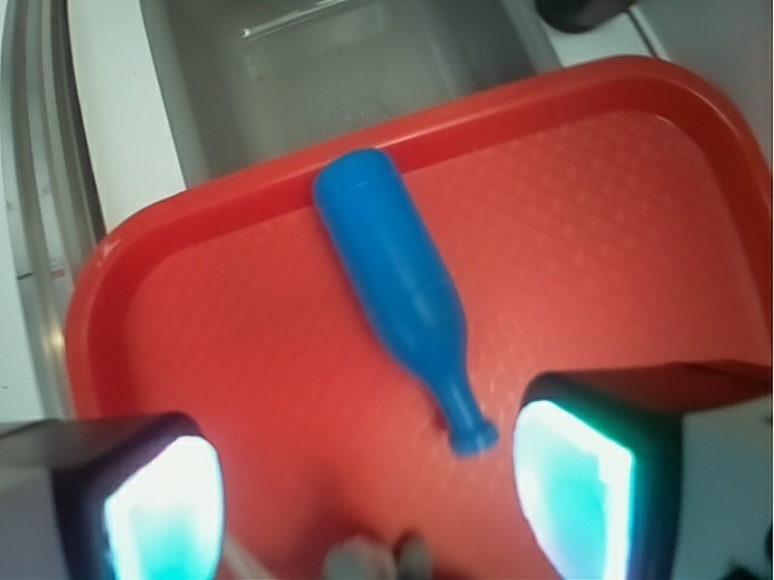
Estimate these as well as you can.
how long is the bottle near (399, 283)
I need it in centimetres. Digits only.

11.3

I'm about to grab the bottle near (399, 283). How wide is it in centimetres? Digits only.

3.2

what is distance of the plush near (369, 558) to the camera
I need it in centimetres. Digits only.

10.5

